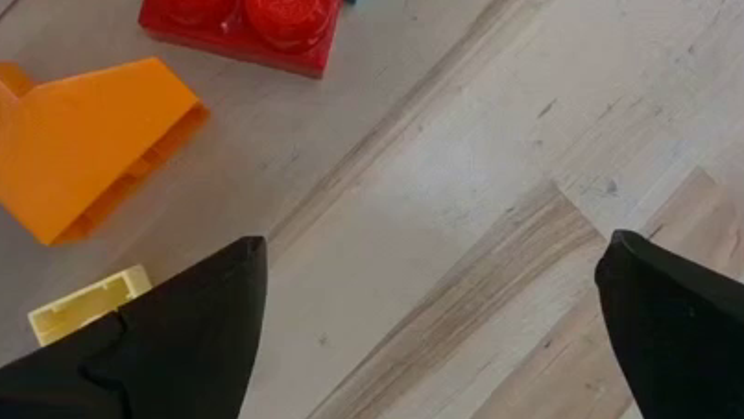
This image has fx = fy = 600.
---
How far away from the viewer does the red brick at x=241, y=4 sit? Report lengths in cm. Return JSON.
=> {"result_cm": 18.7}
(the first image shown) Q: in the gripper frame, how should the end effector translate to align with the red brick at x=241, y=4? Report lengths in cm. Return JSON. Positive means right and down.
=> {"right_cm": -5.3, "down_cm": -3.5}
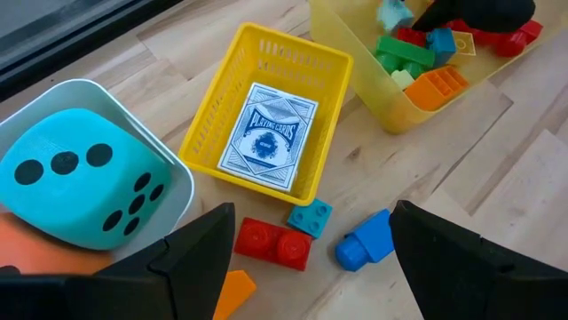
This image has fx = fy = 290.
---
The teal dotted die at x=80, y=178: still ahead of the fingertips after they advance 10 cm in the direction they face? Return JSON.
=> {"result": false}
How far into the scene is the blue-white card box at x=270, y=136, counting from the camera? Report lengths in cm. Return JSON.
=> {"result_cm": 25.6}
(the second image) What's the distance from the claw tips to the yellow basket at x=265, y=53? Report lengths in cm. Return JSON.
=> {"result_cm": 22.8}
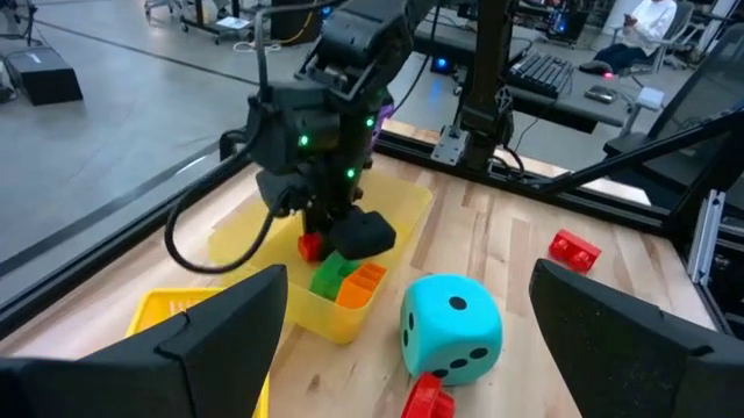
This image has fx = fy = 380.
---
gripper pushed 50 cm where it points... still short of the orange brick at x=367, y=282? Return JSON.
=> {"result": false}
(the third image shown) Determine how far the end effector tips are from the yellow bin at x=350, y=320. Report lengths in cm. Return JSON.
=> {"result_cm": 25.7}
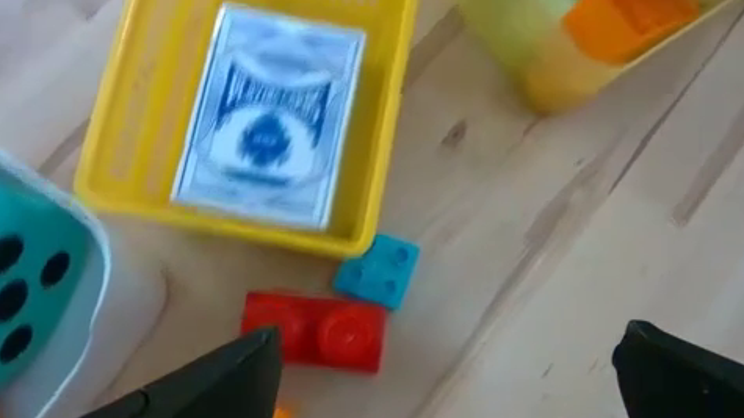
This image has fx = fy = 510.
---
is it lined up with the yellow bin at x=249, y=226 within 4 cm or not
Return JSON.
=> {"result": false}
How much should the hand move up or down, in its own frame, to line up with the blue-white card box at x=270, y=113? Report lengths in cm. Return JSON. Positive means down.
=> {"down_cm": -3.8}
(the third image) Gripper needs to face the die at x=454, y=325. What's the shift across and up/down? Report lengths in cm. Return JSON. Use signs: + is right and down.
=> {"right_cm": 5.8, "down_cm": 15.1}
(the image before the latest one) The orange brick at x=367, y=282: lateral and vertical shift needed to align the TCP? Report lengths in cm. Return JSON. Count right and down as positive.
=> {"right_cm": -2.0, "down_cm": 14.4}
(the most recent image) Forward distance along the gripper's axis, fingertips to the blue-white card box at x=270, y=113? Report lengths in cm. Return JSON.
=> {"result_cm": 12.7}
